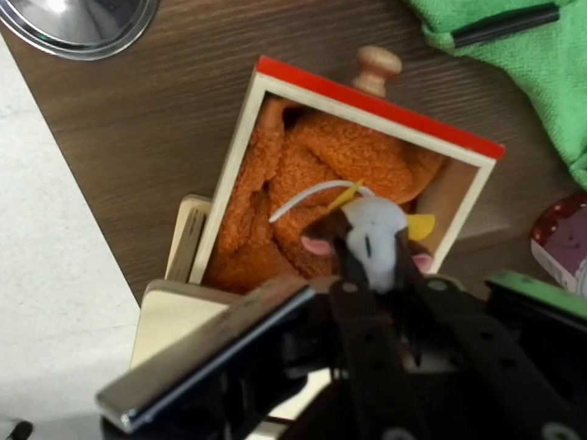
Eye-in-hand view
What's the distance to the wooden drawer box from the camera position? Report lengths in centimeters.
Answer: 20 cm
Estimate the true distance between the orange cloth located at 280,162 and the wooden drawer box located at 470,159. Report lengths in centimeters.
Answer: 9 cm
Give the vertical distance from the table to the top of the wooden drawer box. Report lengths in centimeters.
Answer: 11 cm
